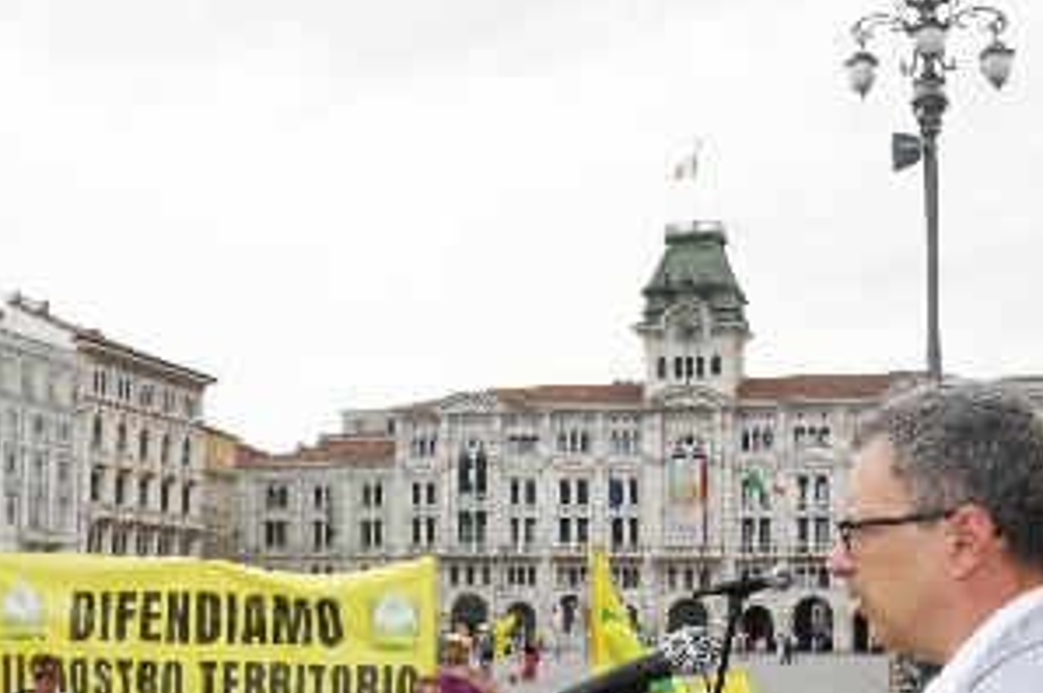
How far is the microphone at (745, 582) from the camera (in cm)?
335.8
